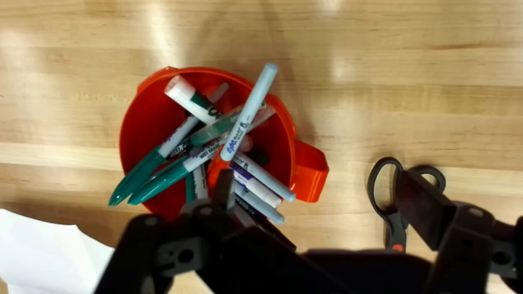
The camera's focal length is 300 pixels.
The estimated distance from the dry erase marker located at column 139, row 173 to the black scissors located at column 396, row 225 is 0.247 m.
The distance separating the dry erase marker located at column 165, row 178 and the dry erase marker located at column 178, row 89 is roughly 0.070 m.
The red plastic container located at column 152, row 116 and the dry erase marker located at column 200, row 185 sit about 0.080 m from each other.
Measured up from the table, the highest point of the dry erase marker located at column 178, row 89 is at 0.067 m.
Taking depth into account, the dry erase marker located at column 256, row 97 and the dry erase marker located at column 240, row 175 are 0.079 m apart.
